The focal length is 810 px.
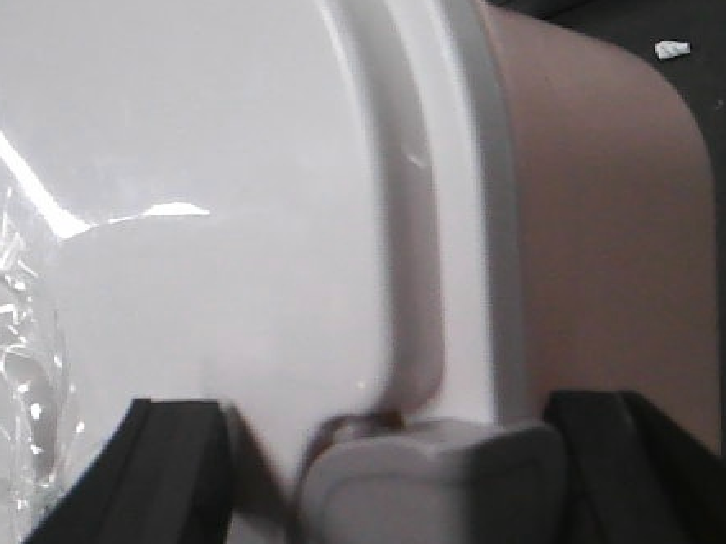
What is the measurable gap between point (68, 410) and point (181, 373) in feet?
0.11

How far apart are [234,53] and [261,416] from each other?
4.9 centimetres

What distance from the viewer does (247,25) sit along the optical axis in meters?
0.10

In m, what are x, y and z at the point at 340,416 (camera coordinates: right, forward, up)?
(-0.003, 0.101, -0.018)

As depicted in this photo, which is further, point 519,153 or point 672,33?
point 672,33

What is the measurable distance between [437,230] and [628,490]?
36 mm

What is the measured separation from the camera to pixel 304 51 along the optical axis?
0.10 meters

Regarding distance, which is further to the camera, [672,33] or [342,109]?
[672,33]

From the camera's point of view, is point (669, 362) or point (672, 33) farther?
point (672, 33)

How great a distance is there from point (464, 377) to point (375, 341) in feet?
0.04

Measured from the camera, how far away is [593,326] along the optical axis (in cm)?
11.1

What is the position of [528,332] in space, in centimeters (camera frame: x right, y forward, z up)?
(2.0, 9.9, -0.7)

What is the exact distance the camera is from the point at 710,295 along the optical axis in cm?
13.7

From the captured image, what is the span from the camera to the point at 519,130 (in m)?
0.10

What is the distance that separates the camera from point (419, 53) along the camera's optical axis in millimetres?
97

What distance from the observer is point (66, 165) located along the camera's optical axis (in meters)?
0.14

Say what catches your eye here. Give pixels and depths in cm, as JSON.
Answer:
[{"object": "grey lid clasp", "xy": [424, 523], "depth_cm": 8.7}, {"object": "white bin", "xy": [605, 193], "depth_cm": 11.1}]

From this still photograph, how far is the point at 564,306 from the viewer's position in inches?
4.15
